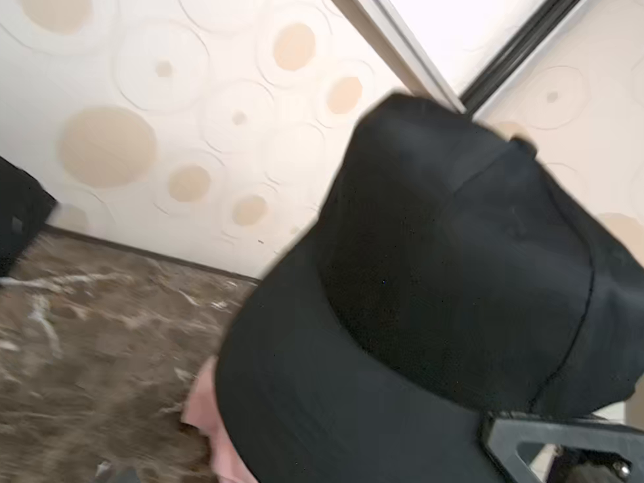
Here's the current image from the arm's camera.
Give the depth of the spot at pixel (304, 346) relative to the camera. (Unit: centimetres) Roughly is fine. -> 22 cm
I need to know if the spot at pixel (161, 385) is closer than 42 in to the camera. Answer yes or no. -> Yes
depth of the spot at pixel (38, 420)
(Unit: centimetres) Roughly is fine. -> 37 cm
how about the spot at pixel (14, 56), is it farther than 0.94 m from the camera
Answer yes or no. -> No
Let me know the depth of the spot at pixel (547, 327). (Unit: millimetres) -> 186 mm
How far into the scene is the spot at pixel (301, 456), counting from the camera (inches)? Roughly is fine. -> 8 in
